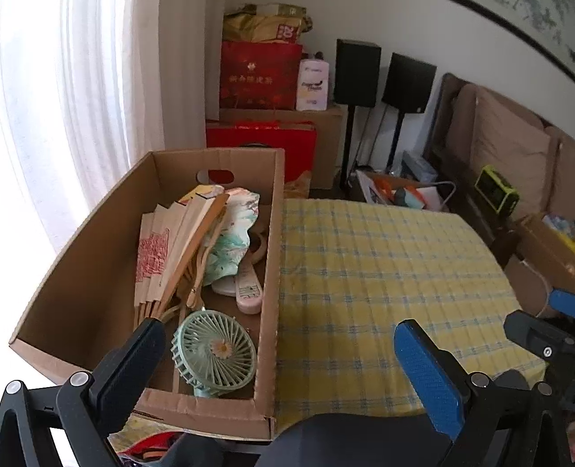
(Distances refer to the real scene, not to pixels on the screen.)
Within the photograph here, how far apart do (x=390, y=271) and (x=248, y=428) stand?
31.5cm

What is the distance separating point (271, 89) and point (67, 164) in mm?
573

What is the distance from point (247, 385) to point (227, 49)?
0.764 metres

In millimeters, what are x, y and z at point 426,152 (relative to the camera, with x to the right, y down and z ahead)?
(654, -385, 1129)

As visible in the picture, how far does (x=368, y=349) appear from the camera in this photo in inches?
11.07

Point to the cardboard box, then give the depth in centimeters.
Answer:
(268, 276), 21.5 centimeters

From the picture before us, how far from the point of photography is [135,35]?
0.881 ft

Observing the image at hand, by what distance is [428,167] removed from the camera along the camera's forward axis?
102.8cm

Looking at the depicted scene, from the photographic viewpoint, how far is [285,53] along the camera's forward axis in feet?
2.097

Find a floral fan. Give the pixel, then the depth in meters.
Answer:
(233, 231), 0.346 meters

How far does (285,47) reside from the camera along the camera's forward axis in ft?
2.061

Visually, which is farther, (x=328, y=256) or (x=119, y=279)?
(x=328, y=256)

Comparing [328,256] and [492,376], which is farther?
[328,256]

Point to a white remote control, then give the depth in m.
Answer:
[247, 290], 0.305 m

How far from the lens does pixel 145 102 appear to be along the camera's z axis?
355 millimetres

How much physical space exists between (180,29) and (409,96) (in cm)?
83.0

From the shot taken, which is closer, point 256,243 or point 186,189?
point 256,243

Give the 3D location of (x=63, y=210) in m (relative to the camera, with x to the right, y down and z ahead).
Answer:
(-0.339, -0.039, 0.313)

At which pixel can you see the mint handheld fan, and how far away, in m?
(215, 355), 0.219 m

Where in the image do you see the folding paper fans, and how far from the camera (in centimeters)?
[175, 258], 30.3 centimeters

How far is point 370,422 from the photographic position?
196 mm

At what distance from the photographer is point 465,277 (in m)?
0.385
